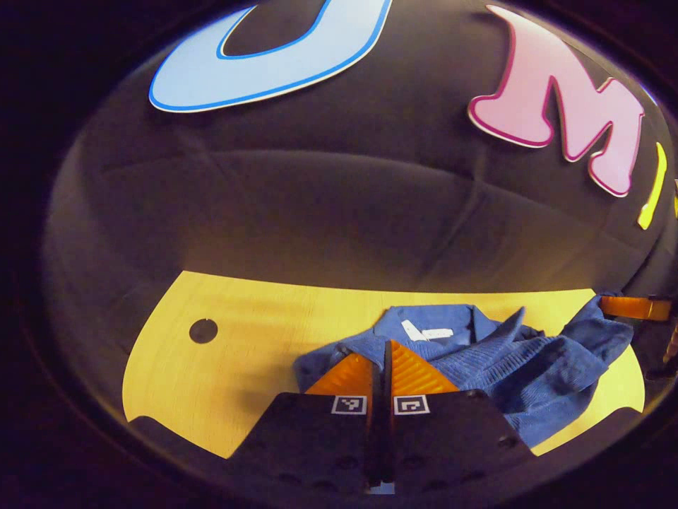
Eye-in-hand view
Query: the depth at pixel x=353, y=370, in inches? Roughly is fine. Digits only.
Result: 4
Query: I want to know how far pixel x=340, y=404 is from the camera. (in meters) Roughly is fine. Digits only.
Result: 0.07
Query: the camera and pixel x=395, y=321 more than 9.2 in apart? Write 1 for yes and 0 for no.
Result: 1
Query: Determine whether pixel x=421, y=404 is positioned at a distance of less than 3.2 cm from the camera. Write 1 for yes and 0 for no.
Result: 0
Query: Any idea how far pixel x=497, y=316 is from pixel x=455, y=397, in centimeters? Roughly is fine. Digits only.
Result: 41
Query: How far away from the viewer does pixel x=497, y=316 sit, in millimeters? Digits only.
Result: 353
